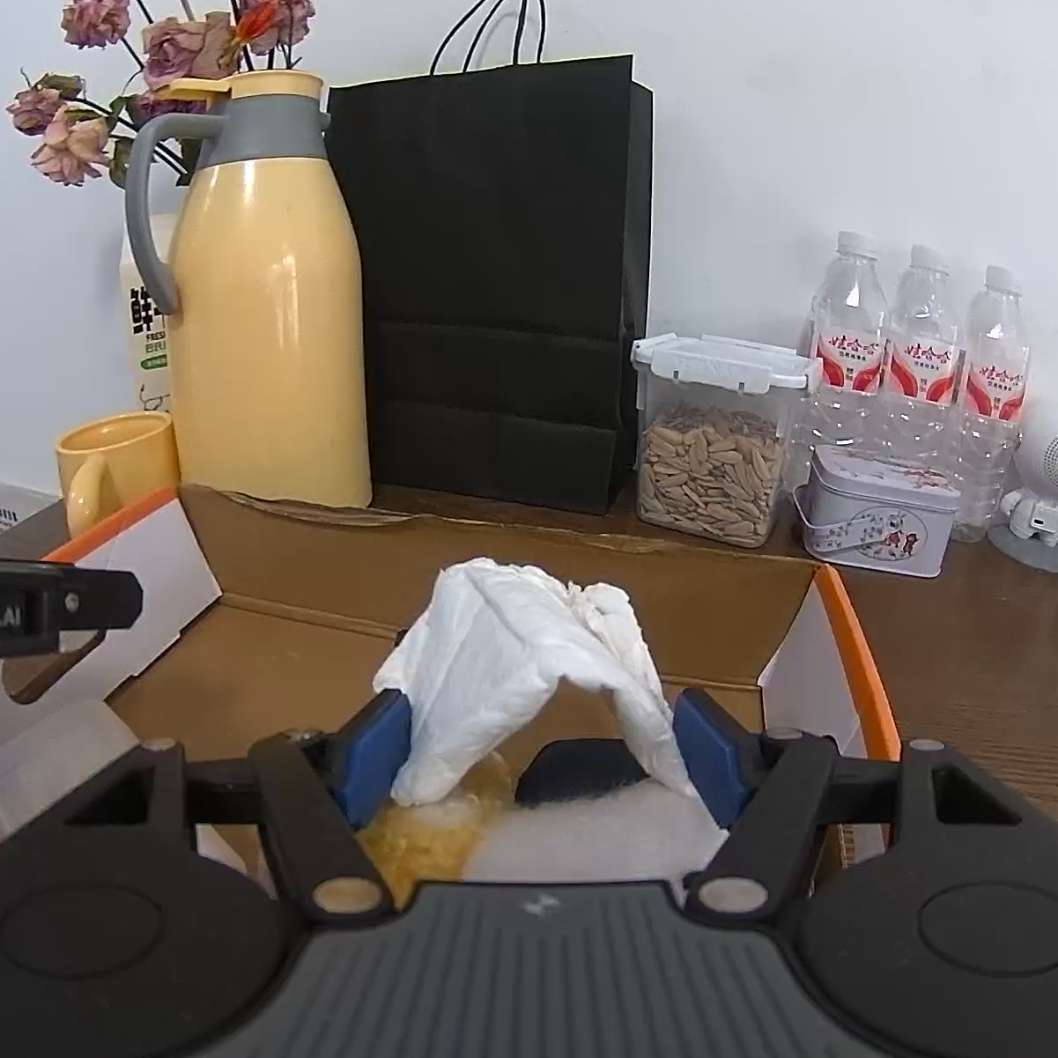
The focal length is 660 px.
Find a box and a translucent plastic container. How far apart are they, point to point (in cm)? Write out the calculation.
Box: at (320, 590), depth: about 32.3 cm
Translucent plastic container: at (721, 403), depth: about 40.1 cm
Offset in the image plane: about 25.5 cm
Depth offset = 40.1 - 32.3 = 7.8 cm
Total distance = sqrt(offset in the image plane^2 + depth offset^2) = sqrt(25.5^2 + 7.8^2) = 26.7 cm
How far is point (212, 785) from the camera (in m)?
0.082
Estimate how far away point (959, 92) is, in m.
0.355
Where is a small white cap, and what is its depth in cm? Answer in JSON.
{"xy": [853, 244], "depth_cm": 42.0}
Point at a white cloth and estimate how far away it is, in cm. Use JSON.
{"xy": [481, 662], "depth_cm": 13.1}
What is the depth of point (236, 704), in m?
0.269
